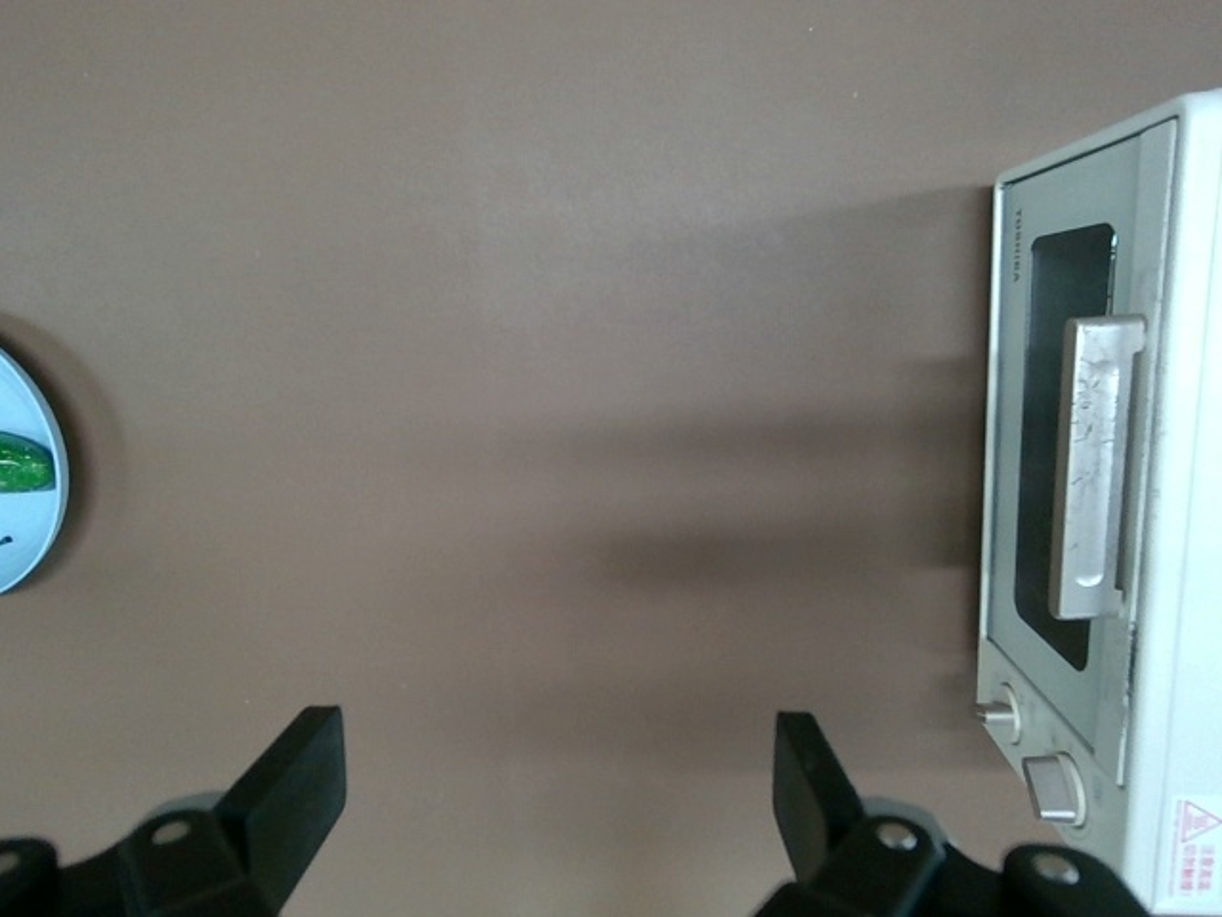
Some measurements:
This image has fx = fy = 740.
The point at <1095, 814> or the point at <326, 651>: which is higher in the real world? the point at <1095, 814>
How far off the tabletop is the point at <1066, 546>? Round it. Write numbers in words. nineteen centimetres
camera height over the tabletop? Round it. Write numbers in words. fifty-one centimetres
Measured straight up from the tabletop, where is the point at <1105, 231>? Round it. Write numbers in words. fifteen centimetres
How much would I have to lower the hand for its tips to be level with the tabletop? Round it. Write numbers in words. thirty-seven centimetres
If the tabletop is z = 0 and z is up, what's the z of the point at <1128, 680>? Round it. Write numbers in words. twenty centimetres
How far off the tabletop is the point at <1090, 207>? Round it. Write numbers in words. thirteen centimetres
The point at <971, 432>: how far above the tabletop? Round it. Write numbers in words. zero centimetres
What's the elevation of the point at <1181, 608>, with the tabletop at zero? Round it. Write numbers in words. twenty centimetres
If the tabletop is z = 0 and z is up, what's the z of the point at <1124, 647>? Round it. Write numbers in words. nineteen centimetres
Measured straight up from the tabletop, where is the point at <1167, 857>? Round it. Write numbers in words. twenty centimetres
